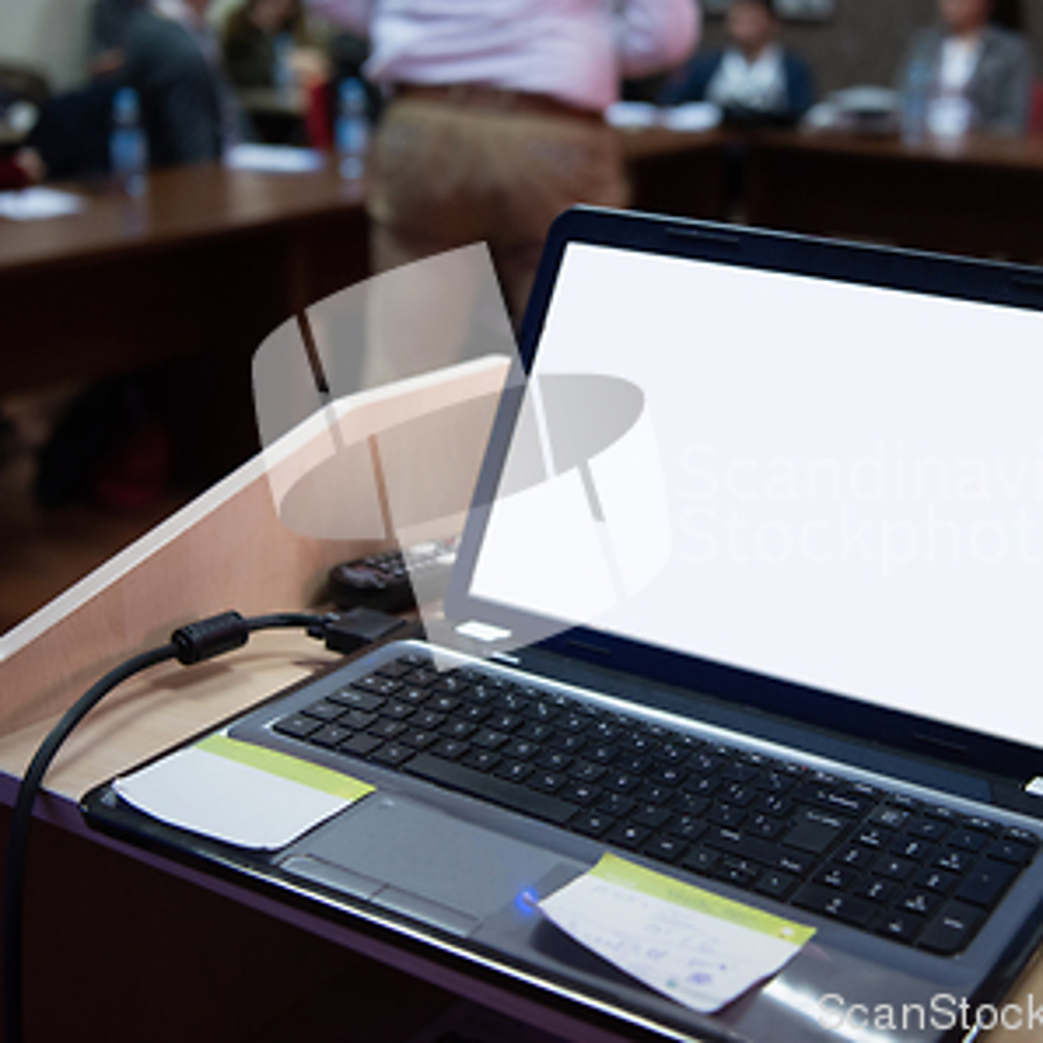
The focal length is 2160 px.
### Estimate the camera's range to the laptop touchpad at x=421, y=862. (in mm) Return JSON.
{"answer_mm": 920}

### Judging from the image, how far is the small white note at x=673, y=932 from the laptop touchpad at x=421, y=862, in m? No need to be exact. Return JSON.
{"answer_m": 0.12}

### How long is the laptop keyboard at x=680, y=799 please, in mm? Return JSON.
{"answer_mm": 329}

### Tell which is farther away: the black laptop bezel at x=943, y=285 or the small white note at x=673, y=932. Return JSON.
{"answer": "black laptop bezel"}

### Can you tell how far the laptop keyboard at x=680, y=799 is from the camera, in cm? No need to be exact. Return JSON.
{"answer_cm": 96}

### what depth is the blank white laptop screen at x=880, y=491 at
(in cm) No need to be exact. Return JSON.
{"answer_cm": 103}

